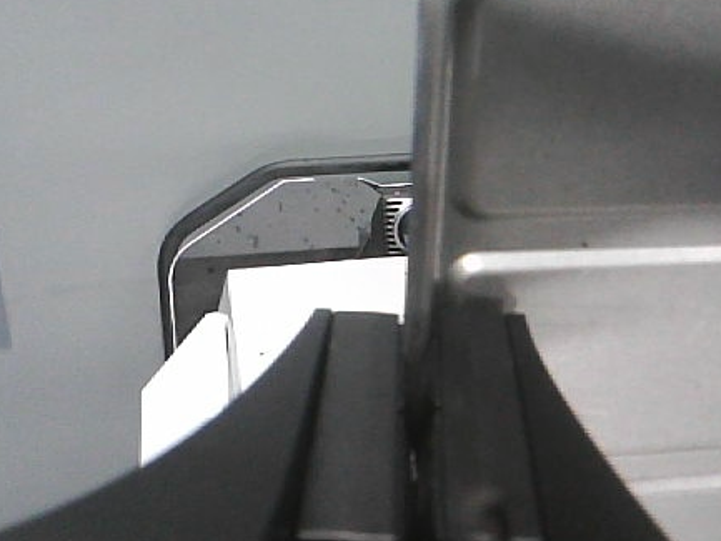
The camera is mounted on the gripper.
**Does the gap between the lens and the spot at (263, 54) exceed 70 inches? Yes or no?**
no

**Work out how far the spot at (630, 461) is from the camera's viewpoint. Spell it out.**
seven inches

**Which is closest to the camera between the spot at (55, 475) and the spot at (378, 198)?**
the spot at (378, 198)

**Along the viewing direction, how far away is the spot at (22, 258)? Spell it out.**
thirty-nine inches

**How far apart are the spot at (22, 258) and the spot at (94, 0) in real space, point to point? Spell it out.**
twelve inches

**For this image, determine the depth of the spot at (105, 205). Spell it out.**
thirty-nine inches

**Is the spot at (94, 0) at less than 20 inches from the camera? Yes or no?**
no

